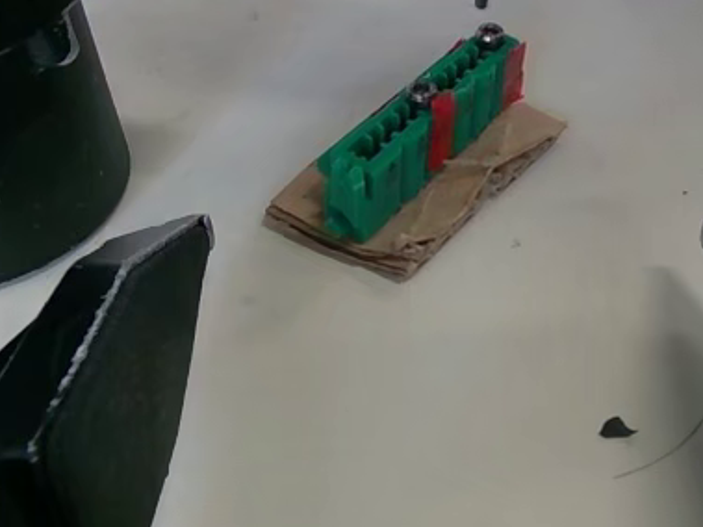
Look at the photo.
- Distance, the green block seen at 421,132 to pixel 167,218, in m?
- 0.045 metres
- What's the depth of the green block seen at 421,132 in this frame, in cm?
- 11.3 centimetres
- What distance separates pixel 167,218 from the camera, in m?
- 0.124 metres
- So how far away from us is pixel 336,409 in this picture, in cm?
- 9.9 centimetres
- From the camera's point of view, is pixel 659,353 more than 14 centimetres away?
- No
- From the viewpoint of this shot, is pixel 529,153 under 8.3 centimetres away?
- No
